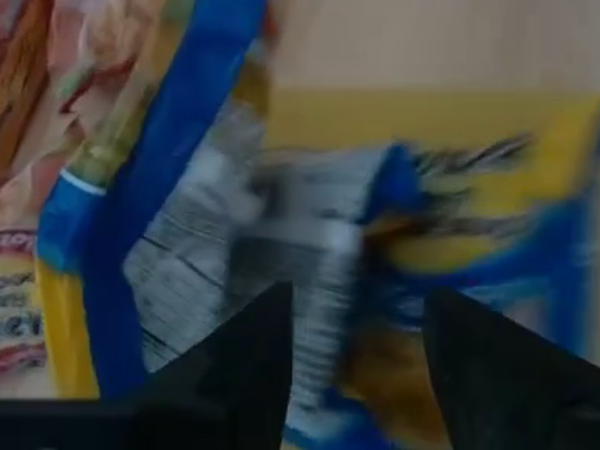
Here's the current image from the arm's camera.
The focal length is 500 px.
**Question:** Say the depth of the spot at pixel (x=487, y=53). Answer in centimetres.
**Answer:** 22.2

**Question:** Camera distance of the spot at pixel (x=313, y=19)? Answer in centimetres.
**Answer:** 26.1

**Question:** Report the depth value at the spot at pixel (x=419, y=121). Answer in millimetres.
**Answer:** 224

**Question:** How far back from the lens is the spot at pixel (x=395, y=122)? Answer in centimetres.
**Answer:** 22.8

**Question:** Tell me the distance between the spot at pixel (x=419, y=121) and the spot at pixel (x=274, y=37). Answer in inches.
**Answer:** 3.7

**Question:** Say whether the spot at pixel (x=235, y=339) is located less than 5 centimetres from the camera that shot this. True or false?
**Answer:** false

